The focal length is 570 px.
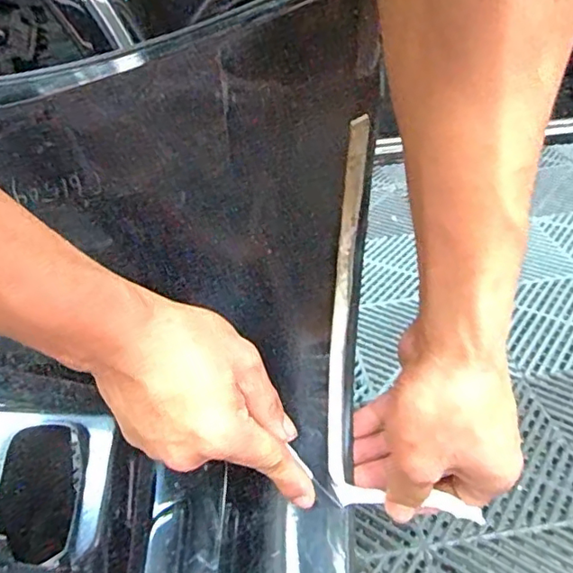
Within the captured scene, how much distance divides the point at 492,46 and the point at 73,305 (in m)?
0.21

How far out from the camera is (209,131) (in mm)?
322

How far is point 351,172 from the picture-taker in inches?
12.92

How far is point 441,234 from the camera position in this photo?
0.25 metres

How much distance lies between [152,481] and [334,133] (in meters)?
0.26

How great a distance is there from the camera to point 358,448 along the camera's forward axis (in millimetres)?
362

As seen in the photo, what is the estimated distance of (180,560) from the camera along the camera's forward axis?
0.38 m

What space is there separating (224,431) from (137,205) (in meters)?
0.14

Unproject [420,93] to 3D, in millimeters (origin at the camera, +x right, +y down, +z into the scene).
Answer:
(55, -79, 233)

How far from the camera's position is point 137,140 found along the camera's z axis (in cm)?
32.4

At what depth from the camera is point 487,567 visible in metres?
0.55

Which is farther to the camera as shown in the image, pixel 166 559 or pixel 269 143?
pixel 166 559

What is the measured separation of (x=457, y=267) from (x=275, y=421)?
0.483ft

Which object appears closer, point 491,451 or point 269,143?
point 491,451

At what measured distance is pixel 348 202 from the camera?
13.25 inches

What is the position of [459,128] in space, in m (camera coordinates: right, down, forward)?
(0.069, -0.063, 0.227)

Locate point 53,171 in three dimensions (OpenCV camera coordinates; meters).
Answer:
(-0.133, -0.065, 0.326)

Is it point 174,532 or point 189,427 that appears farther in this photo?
point 174,532

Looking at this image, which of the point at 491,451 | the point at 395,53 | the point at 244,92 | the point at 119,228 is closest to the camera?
the point at 395,53

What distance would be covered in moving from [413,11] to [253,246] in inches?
6.74

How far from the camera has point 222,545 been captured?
0.38 m

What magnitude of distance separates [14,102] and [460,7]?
0.23m

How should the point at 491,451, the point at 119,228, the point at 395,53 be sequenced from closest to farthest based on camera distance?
the point at 395,53 → the point at 491,451 → the point at 119,228
